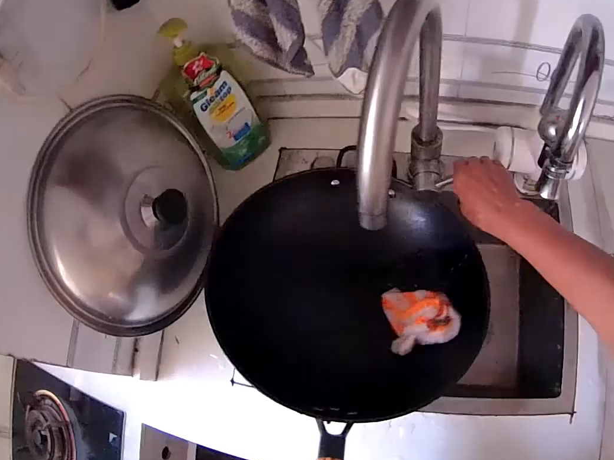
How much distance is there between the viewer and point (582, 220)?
1.513 ft

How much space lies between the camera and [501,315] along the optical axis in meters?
0.599

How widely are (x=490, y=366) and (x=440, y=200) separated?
12.80 inches

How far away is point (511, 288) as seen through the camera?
2.012 feet

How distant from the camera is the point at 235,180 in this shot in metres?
0.621

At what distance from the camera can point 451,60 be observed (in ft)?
1.585

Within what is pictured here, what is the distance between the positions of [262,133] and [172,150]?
6.72 inches

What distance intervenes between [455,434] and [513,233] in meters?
0.281

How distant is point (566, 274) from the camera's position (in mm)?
278

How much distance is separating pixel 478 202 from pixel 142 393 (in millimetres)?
589

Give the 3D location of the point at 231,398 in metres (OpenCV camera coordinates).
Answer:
(-0.119, 0.251, 0.500)

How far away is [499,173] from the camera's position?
378 mm

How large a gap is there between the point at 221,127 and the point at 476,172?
1.245ft

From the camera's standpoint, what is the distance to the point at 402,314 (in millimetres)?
496

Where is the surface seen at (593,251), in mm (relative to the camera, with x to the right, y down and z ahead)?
(260, 19, 259)

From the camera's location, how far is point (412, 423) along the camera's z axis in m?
0.422

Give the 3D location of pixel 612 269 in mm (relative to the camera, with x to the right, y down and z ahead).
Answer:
(263, 34, 234)
